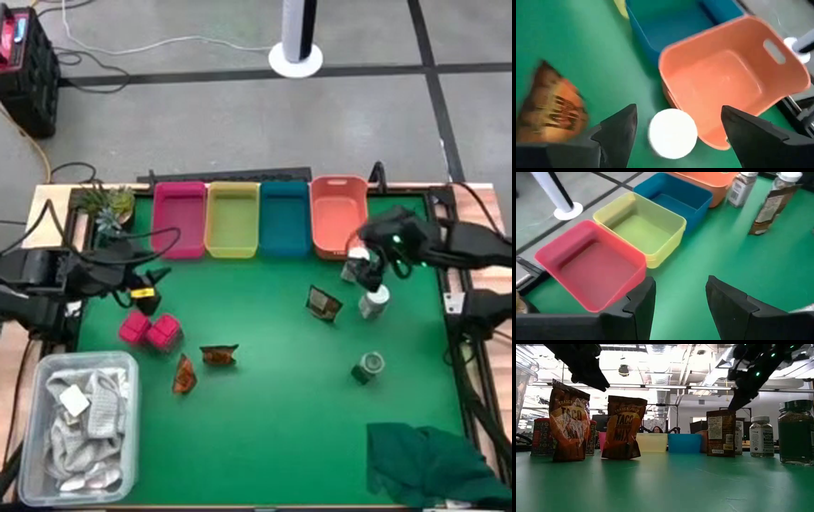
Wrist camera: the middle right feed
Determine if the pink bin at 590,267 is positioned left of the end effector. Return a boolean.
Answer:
true
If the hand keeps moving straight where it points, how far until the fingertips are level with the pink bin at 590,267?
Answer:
~210 mm
